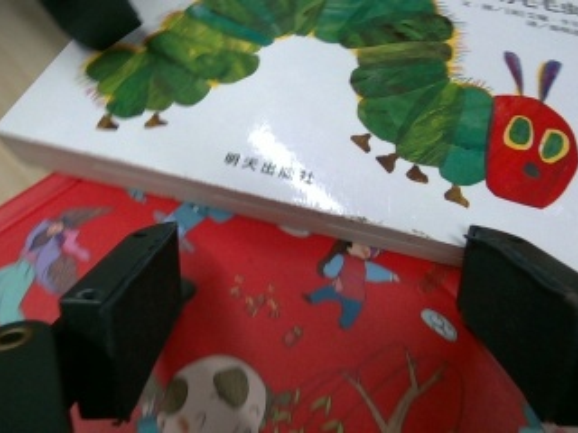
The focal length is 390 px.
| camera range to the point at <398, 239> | 3.8 inches |
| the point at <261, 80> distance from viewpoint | 4.4 inches |
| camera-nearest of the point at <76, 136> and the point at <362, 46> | the point at <76, 136> |
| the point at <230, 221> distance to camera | 4.5 inches |
